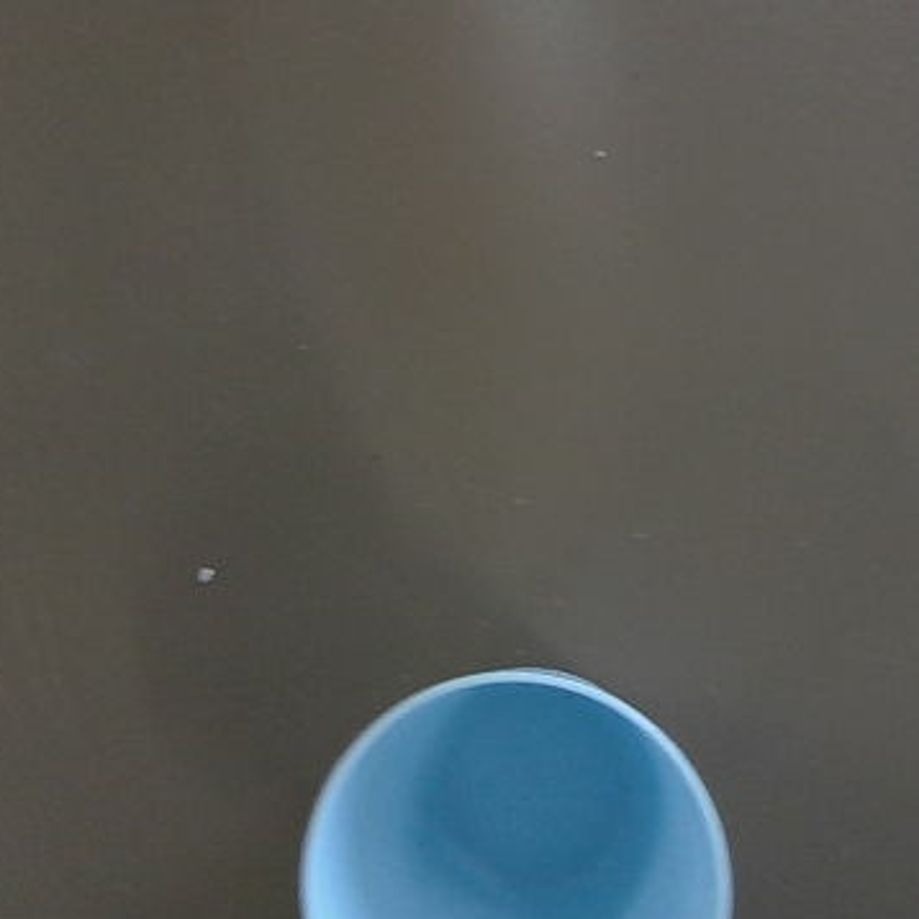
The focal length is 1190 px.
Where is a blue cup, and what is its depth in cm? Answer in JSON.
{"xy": [512, 833], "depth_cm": 29.3}
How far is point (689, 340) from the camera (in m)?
0.313
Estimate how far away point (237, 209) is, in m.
0.314
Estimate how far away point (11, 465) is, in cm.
30.5
